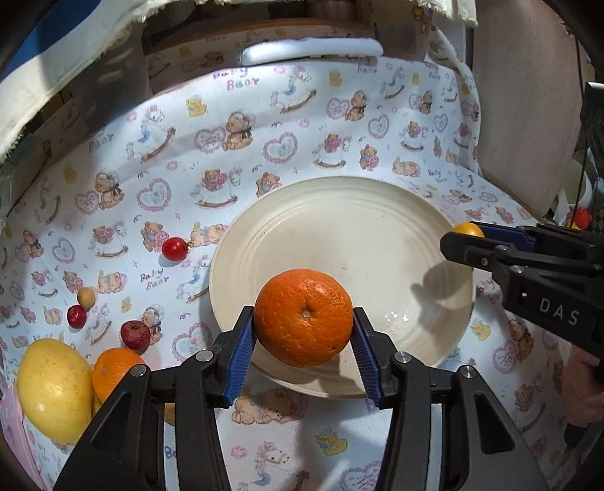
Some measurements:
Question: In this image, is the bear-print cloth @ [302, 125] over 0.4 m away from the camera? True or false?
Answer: false

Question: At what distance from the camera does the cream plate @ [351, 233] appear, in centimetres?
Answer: 19.9 cm

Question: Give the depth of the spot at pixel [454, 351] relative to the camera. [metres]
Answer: 0.126 m

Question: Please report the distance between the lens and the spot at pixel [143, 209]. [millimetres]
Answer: 186 mm

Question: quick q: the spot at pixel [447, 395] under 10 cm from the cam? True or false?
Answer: true

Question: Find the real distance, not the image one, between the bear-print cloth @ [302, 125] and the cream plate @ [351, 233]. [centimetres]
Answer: 11.8 cm

